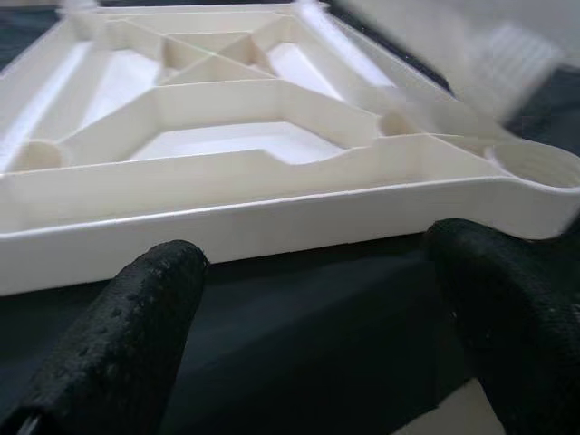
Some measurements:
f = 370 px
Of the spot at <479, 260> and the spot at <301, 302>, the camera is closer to the spot at <479, 260>.
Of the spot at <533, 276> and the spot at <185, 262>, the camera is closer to the spot at <533, 276>.
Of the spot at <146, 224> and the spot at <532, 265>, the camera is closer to the spot at <532, 265>.
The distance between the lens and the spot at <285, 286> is 156 mm.
